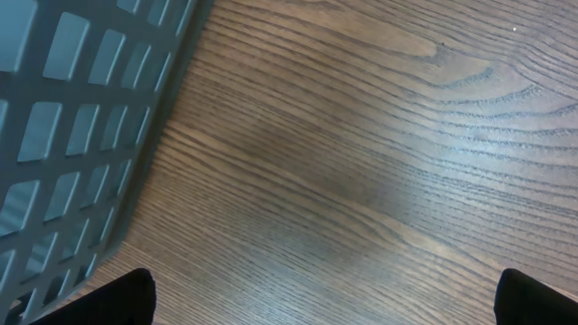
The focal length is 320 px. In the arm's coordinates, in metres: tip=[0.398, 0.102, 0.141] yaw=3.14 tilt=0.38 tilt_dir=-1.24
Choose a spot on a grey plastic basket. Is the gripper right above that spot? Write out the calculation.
Grey plastic basket: at (98, 46)
Going straight down, the gripper lands at: (345, 198)
Offset right in the picture ≈ -0.106 m
Offset up in the picture ≈ 0.084 m
Picture right, in the arm's axes = (cos(yaw), sin(yaw)) = (cos(3.14), sin(3.14)) = (-1.000, 0.002)
Picture up, in the arm's axes = (-sin(yaw), cos(yaw)) = (-0.002, -1.000)
Move = offset right × picture right + offset up × picture up = -0.106 × (-1.000, 0.002) + 0.084 × (-0.002, -1.000) = (0.106, -0.084) m
Target = tip + move = (0.398, 0.102) + (0.106, -0.084) = (0.504, 0.018) m
Length of the move = √(0.106² + (-0.084)²) = 0.135 m
Lined up (within 0.02 m)? 0.135 ≥ 0.02, so no
